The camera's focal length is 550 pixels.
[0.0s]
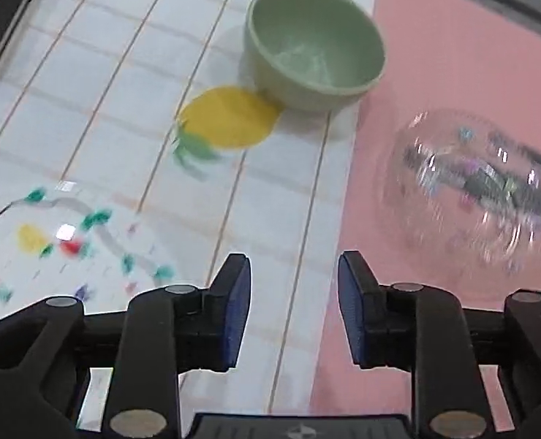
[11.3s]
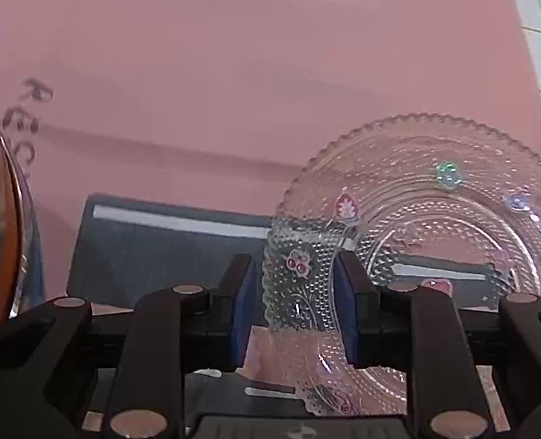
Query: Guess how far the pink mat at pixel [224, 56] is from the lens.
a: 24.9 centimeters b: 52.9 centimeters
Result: a
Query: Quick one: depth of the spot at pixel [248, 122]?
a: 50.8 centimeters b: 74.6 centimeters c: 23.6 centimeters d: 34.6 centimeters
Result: c
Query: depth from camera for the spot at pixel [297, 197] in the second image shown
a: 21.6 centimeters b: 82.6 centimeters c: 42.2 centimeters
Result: a
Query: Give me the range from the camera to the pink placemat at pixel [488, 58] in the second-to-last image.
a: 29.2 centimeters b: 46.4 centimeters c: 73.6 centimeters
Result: b
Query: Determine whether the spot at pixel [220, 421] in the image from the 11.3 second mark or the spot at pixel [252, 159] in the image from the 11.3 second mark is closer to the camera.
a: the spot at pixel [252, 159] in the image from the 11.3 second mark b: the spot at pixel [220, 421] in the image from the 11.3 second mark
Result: b
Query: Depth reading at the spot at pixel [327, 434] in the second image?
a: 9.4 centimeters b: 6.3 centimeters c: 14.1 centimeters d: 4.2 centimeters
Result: b
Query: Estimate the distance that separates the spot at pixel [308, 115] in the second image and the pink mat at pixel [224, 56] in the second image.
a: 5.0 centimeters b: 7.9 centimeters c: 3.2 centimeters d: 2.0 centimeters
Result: a
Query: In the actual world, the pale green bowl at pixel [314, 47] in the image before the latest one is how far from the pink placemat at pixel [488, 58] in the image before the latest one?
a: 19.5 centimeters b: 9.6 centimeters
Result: a
